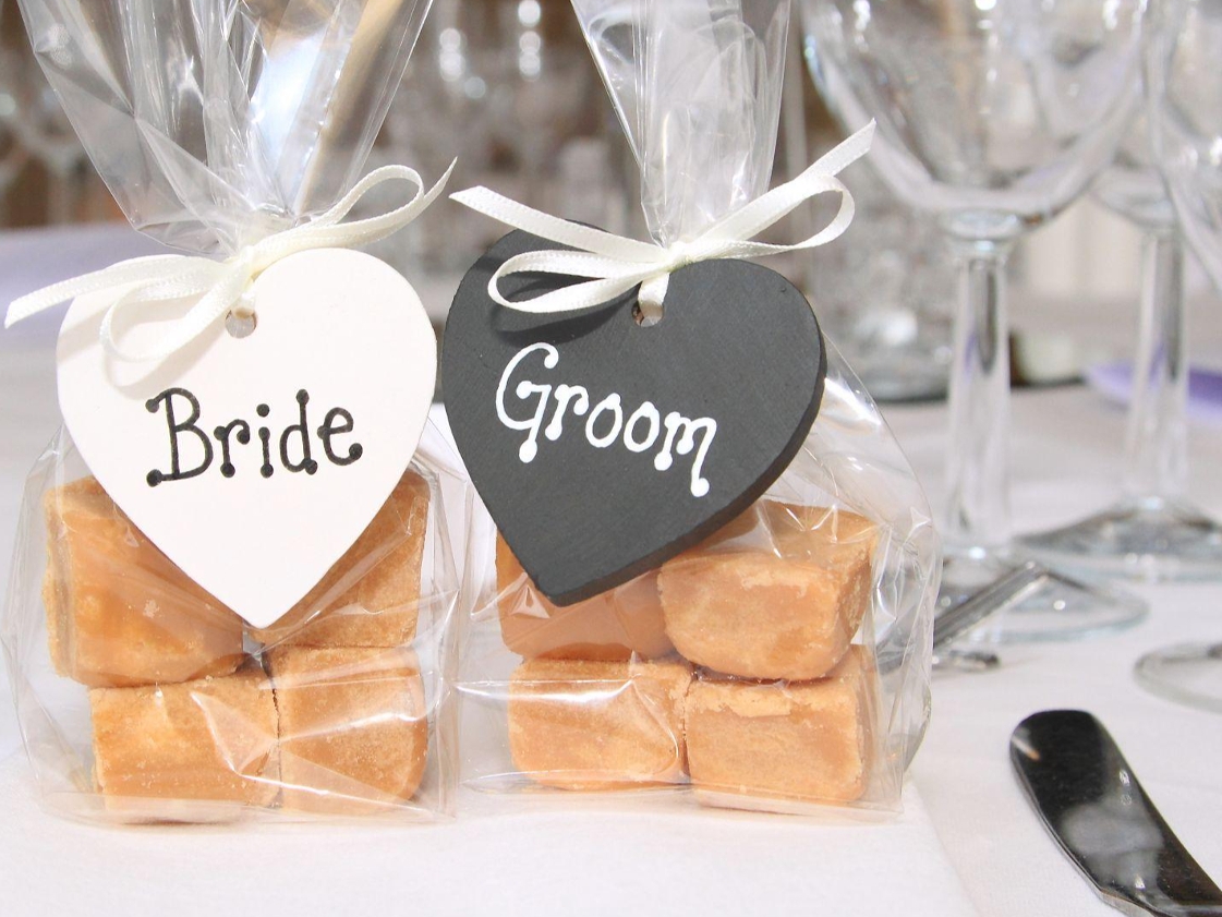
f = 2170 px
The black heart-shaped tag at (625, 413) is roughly 5.0 centimeters across.
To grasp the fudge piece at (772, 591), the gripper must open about 2.8 centimeters.
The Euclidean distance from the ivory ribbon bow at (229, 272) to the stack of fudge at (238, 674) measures 5.5 centimeters.
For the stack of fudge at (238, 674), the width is 5.1 centimeters.
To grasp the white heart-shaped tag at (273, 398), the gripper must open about 4.9 centimeters.
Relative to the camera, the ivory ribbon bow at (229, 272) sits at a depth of 29.8 centimeters.
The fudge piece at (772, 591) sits 27.8 centimeters from the camera.
